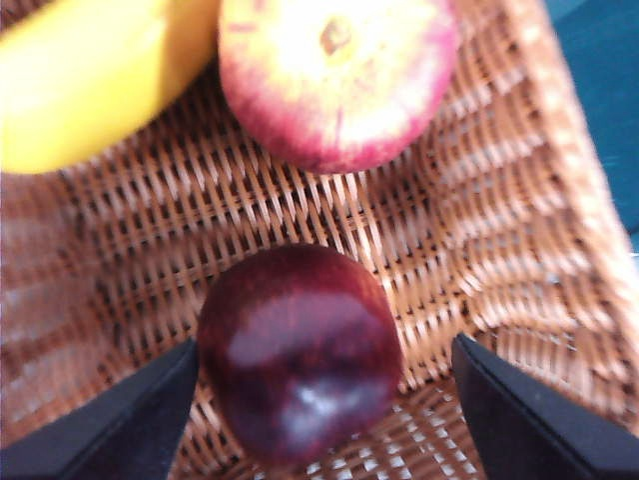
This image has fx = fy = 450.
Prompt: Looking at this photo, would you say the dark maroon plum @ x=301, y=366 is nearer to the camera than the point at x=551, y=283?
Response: Yes.

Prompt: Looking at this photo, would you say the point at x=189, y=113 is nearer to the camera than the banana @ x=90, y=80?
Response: No.

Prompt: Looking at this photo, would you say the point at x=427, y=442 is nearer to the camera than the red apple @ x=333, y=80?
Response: No.

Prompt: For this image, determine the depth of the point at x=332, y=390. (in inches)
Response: 4.7 inches.

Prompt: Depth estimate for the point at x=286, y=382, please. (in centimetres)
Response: 11.7 centimetres.

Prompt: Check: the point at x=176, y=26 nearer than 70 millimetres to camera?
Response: No.

